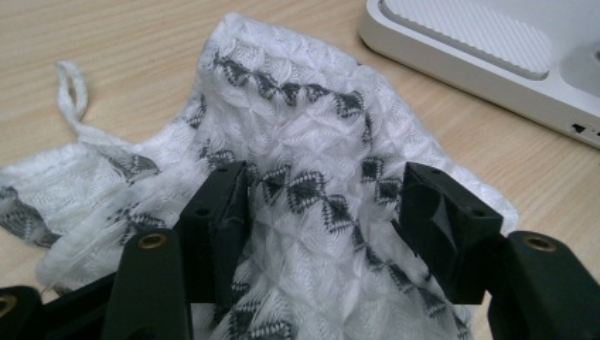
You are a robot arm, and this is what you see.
20 cm: is the point at (382, 176) farther than that from the camera?

no

Need depth of the point at (259, 143) from the camera.

8.9 cm

What's the range from the camera to the point at (476, 95)?

16.1 cm

